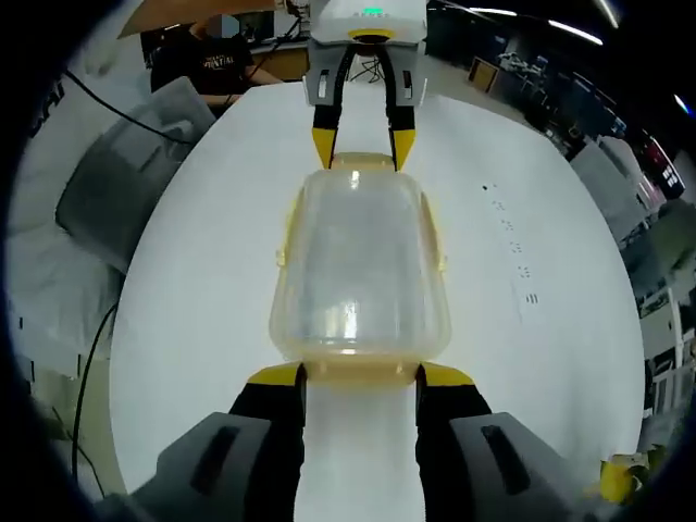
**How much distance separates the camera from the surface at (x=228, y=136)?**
approximately 377 mm

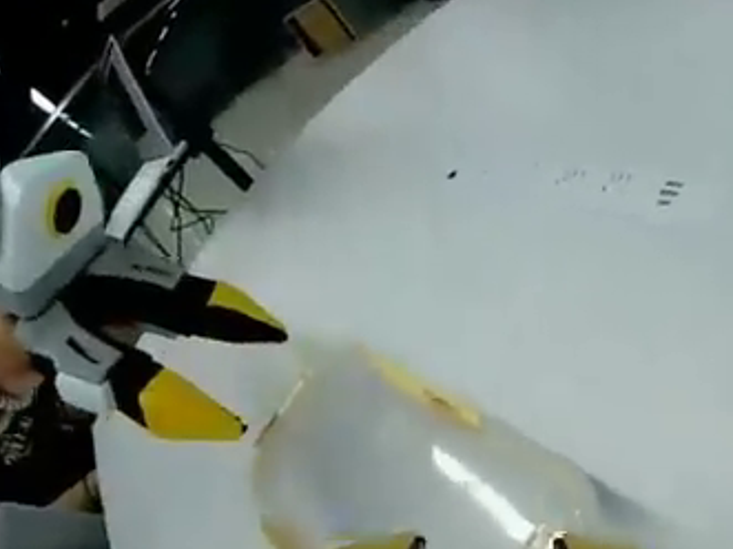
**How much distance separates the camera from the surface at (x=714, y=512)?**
approximately 147 mm

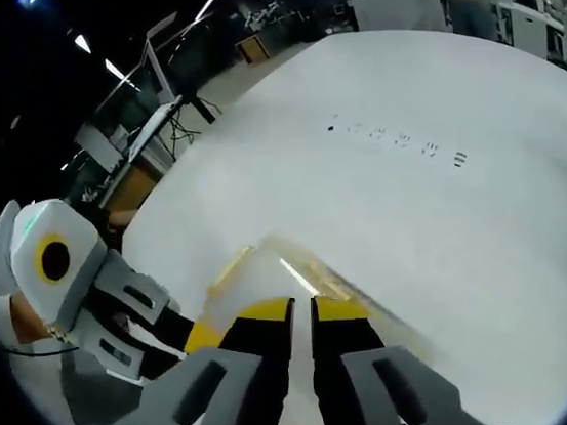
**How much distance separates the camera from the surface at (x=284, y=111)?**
approximately 458 mm

